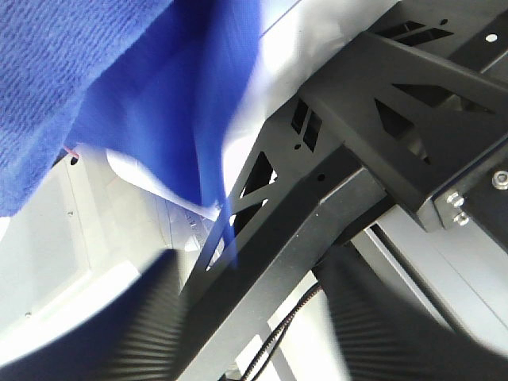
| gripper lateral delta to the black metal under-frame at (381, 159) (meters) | 0.087 right |
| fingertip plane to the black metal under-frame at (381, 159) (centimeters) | 14.1 |
